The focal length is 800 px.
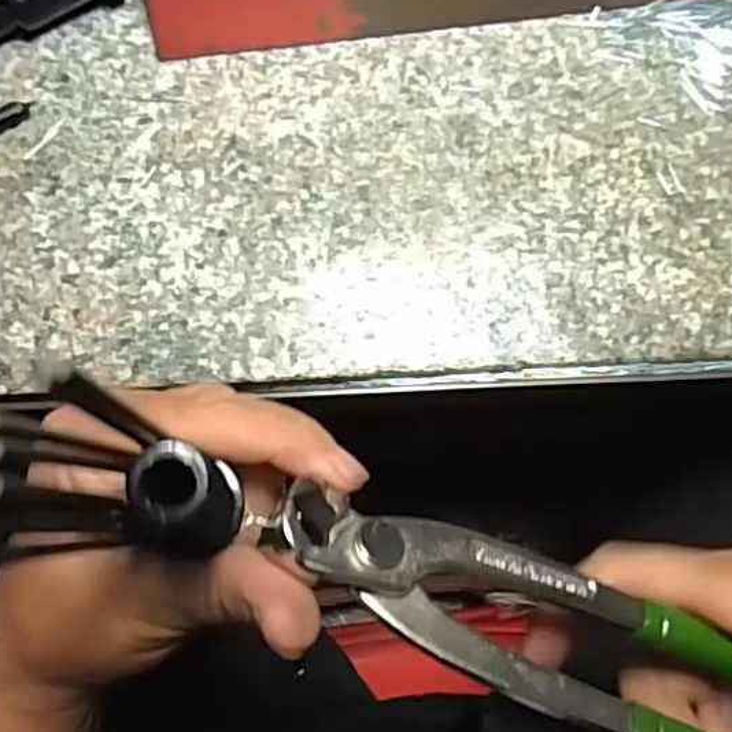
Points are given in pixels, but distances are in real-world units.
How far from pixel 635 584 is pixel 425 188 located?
182 millimetres

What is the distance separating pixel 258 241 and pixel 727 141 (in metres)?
0.199

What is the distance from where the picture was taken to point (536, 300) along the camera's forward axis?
0.320 metres

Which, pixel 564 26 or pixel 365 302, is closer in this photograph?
pixel 365 302

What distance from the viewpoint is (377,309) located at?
1.047 ft

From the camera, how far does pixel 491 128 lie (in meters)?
0.341

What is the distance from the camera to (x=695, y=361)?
319mm

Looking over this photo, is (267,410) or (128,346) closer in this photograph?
(267,410)

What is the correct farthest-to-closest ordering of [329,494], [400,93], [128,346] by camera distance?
1. [400,93]
2. [128,346]
3. [329,494]

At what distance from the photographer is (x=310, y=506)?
0.616ft

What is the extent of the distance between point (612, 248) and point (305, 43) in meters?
0.154

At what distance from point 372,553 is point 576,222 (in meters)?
0.199

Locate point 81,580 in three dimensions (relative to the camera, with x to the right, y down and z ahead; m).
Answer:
(-0.071, 0.054, 0.194)

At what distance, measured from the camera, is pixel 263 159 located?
13.17 inches

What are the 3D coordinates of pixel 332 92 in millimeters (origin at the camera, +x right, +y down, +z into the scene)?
(-14, -112, 343)

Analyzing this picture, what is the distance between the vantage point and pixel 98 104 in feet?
1.116

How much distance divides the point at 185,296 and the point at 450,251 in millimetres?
107

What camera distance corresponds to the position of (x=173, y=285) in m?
0.319

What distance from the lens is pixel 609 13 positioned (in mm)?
355

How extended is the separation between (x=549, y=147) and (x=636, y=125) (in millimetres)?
39

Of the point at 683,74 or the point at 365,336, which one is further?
the point at 683,74

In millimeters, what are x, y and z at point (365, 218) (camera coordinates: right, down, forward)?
(0, -58, 328)

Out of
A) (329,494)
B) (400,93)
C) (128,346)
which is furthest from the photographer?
(400,93)
